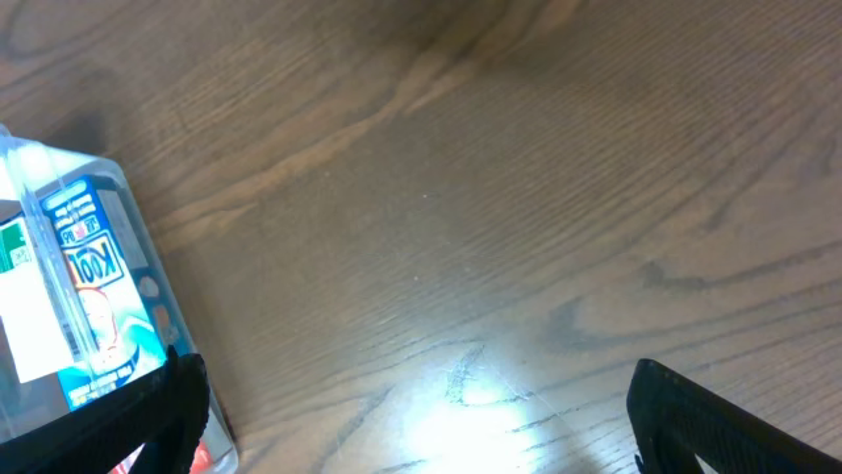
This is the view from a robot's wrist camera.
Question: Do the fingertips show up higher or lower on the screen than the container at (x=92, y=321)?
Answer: lower

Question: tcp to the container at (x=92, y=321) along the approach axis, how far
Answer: roughly 0.206m

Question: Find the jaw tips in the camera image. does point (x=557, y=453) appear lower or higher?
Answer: lower

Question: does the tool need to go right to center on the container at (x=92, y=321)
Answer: no

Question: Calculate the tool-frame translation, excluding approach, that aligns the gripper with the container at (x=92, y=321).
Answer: left by 0.262m; down by 0.133m

